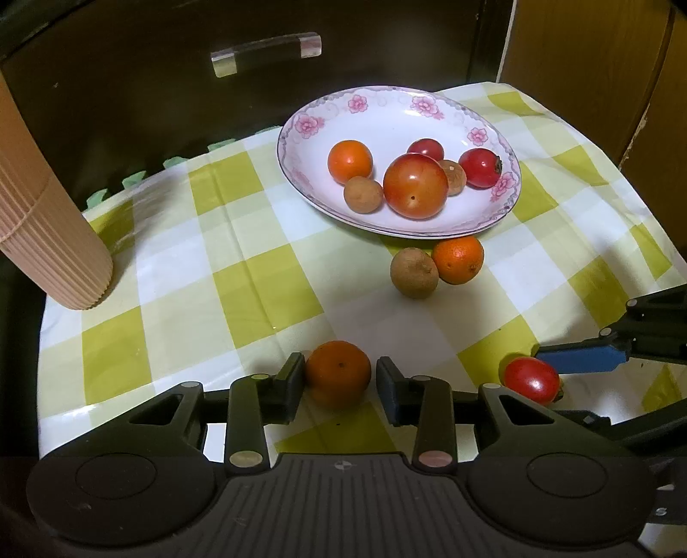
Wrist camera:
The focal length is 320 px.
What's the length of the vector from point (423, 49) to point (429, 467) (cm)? approximately 35.5 centimeters
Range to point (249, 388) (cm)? approximately 9.7 centimeters
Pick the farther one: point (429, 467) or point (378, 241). point (378, 241)
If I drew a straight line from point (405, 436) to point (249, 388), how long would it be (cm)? approximately 9.7 centimeters
